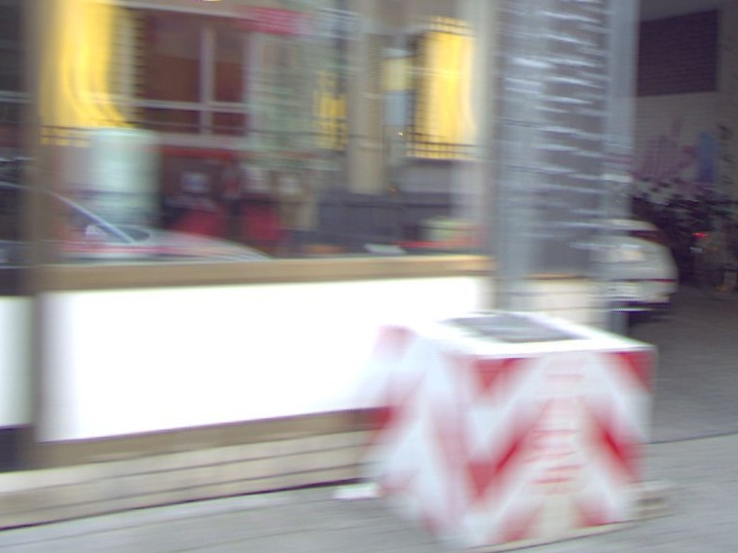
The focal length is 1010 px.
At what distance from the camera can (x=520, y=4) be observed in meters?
4.09

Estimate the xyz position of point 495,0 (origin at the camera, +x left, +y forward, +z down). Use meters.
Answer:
(-0.61, 4.79, -1.29)

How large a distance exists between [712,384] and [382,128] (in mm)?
2848

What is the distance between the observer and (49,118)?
3.93 meters

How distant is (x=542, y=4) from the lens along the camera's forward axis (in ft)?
15.7

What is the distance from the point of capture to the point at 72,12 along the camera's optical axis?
4.35 m

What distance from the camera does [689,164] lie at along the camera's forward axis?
15749mm

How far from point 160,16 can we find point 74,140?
4752mm

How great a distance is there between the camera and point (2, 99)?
4419mm

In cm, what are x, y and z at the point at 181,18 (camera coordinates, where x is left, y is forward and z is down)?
(160, 869, -213)

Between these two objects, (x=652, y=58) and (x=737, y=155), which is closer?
(x=737, y=155)

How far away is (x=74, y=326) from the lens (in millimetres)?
4062

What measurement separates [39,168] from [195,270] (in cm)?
73

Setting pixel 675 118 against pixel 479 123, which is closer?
pixel 479 123

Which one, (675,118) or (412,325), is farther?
(675,118)

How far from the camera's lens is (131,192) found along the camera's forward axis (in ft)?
13.8

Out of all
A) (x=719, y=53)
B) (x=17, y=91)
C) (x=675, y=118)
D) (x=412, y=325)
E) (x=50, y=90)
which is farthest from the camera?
(x=675, y=118)

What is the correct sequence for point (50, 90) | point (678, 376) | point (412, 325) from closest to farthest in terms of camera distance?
point (50, 90)
point (412, 325)
point (678, 376)

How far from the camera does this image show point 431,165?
517 cm

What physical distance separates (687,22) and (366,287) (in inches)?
501

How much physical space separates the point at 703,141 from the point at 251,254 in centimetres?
1263

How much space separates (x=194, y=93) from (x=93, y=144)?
4682mm

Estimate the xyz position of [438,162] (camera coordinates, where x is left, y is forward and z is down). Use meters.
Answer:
(-0.36, 5.15, -0.57)
